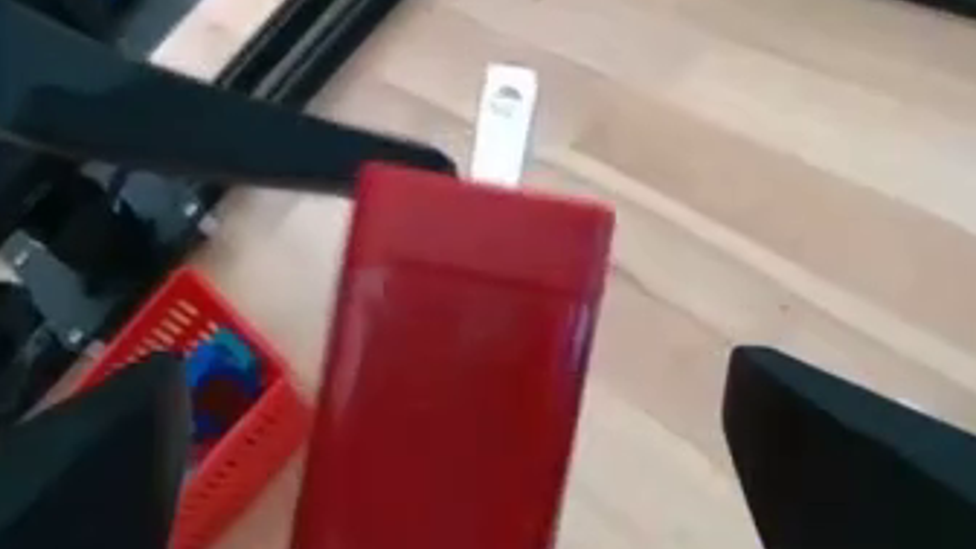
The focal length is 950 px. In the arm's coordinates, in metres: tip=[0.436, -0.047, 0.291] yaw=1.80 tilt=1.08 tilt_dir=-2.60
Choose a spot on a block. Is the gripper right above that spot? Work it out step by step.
Block: at (442, 451)
Going straight down, the gripper lands at: (470, 392)
Error right in the picture ≈ 0.001 m
Error up in the picture ≈ -0.012 m
Picture right, in the arm's axes = (cos(yaw), sin(yaw)) = (cos(1.80), sin(1.80)) = (-0.227, 0.974)
Picture up, in the arm's axes = (-sin(yaw), cos(yaw)) = (-0.974, -0.227)
Move = error right · picture right + error up · picture up = 0.001 · (-0.227, 0.974) + (-0.012) · (-0.974, -0.227) = (0.011, 0.004) m
Target = tip + move = (0.436, -0.047) + (0.011, 0.004) = (0.447, -0.043) m
Length of the move = √(0.011² + 0.004²) = 0.012 m
Lined up (within 0.02 m)? 0.012 < 0.02, so yes
